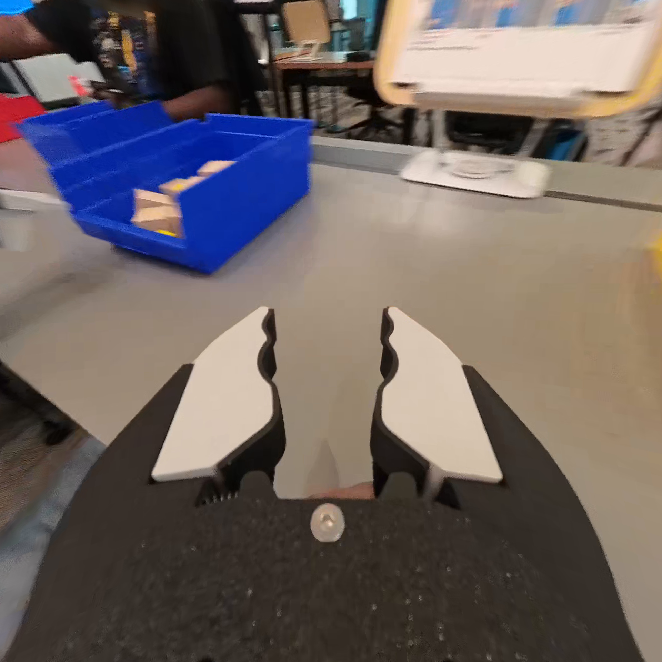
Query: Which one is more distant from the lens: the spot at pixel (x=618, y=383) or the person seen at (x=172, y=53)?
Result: the person seen at (x=172, y=53)
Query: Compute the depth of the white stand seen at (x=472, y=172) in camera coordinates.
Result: about 494 millimetres
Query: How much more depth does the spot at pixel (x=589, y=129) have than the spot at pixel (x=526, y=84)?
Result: about 1316 millimetres
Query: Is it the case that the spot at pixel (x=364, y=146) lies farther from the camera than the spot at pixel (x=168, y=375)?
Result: yep
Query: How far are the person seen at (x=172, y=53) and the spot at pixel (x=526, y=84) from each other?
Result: about 1176 millimetres
